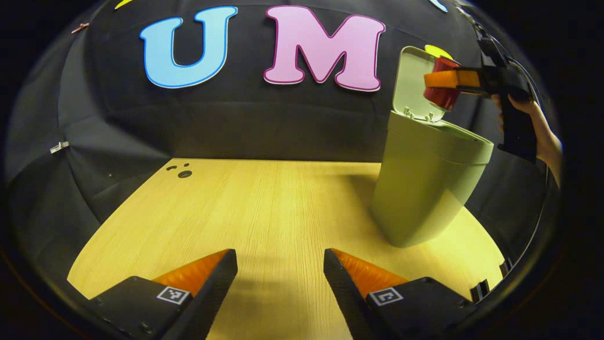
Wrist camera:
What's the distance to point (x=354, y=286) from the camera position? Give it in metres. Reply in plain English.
Close to 0.090m.

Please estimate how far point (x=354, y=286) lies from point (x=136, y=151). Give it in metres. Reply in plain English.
Approximately 0.850m.

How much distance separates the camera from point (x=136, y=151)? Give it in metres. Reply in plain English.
0.536m from the camera.

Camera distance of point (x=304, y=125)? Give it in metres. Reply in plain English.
Maybe 0.608m.

